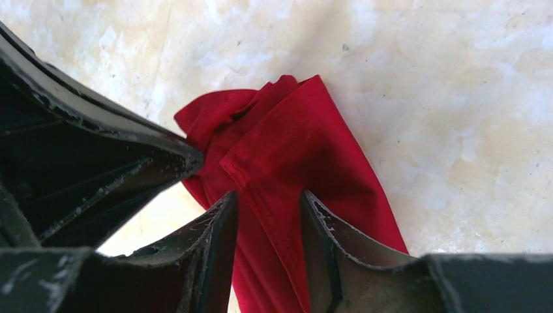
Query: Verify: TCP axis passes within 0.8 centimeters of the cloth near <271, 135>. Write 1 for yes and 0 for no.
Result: 0
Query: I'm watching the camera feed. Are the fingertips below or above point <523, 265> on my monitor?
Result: above
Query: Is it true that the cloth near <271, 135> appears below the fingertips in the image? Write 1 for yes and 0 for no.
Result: 0
